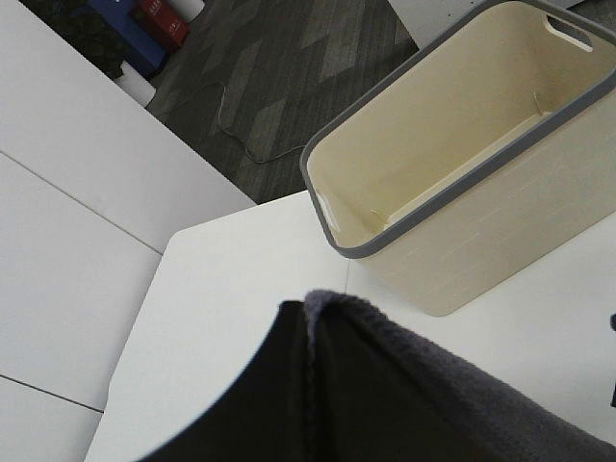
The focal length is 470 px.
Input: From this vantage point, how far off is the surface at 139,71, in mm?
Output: The camera is 4331mm from the surface at 139,71.
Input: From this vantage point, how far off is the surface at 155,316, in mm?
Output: The camera is 1069mm from the surface at 155,316.
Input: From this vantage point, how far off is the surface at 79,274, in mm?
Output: The camera is 1047mm from the surface at 79,274.
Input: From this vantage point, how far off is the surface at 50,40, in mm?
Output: The camera is 1162mm from the surface at 50,40.
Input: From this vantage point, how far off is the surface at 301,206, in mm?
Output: The camera is 963mm from the surface at 301,206.
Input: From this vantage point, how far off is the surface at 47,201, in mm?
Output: The camera is 1036mm from the surface at 47,201.
